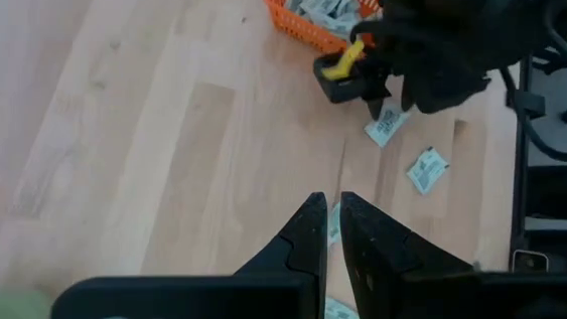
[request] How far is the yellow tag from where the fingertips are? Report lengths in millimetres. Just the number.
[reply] 222
